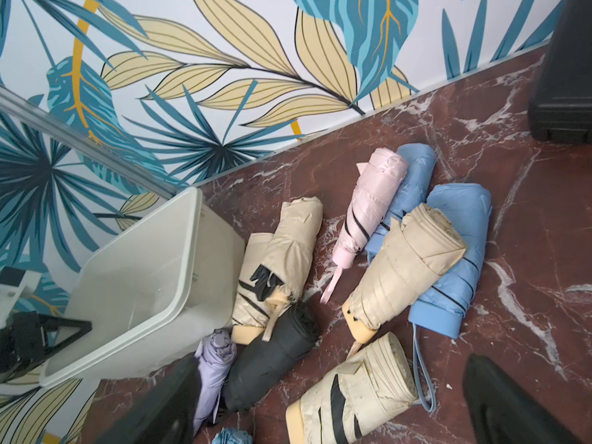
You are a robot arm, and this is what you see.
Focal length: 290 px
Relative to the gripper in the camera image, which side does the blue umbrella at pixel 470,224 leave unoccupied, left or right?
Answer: left
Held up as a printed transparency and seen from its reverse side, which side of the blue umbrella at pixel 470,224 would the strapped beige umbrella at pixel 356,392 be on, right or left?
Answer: right
